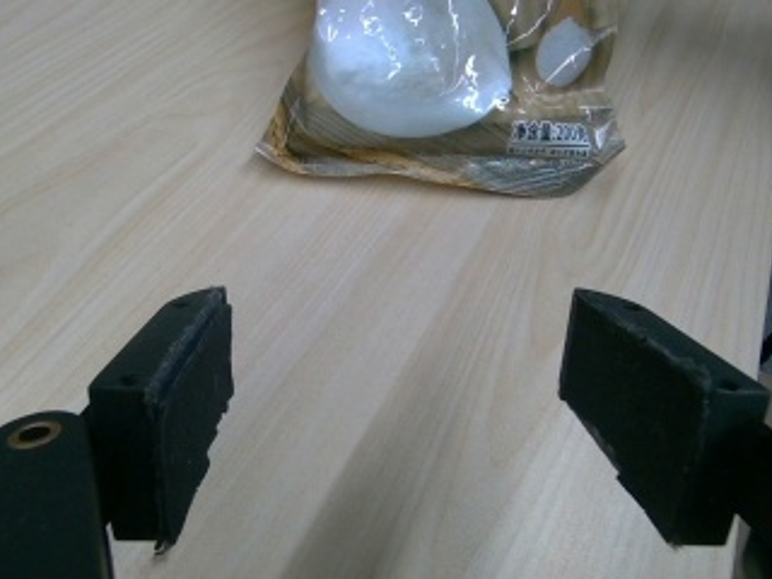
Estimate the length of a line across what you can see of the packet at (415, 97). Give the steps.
Physical span ≈ 13.2 cm
Edge pixels: (281, 97), (606, 97)
Span in the image = 606 - 281 = 325 px
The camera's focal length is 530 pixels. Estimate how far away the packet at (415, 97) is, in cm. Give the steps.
Distance from the camera = focal length × physical span / span in the image = 530 × 13.2 / 325 = 21.5 cm
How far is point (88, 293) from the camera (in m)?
0.181
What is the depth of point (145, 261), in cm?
19.0
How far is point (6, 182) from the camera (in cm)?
20.7
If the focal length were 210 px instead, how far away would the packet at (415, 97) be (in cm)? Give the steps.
Distance from the camera = focal length × physical span / span in the image = 210 × 13.2 / 325 = 8.5 cm
